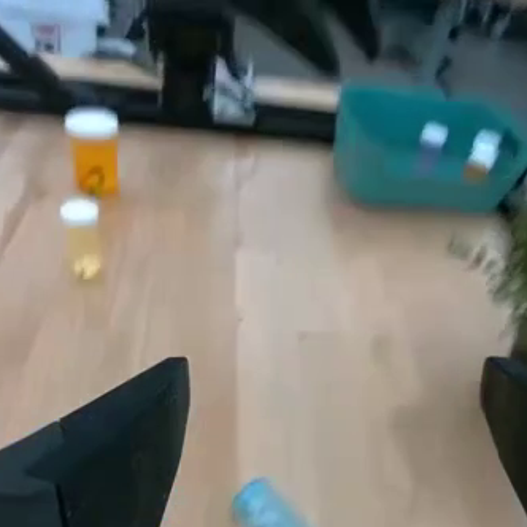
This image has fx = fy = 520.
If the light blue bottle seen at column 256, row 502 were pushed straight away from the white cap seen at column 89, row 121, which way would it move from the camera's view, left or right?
right
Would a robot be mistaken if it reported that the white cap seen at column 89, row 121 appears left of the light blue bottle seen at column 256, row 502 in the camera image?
no
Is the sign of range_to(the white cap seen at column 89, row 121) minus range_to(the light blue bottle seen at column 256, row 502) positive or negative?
positive
